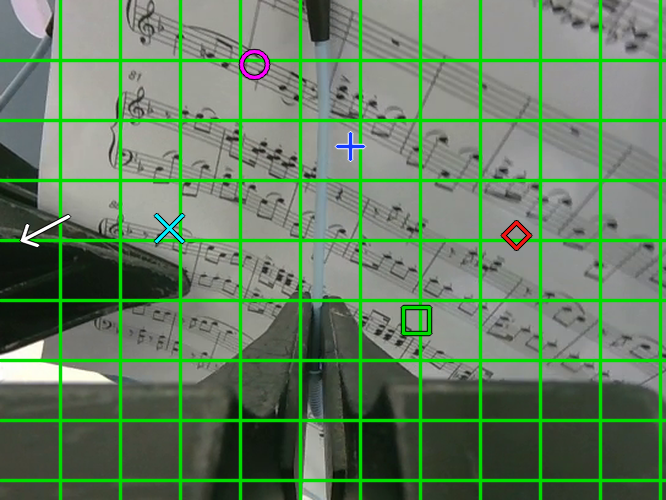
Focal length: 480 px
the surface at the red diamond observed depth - 4.9 in.
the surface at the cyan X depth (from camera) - 6.6 in.
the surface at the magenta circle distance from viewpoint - 5.1 in.
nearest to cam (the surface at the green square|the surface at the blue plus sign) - The surface at the blue plus sign.
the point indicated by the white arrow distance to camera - 6.0 in.
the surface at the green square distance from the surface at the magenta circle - 3.5 in.
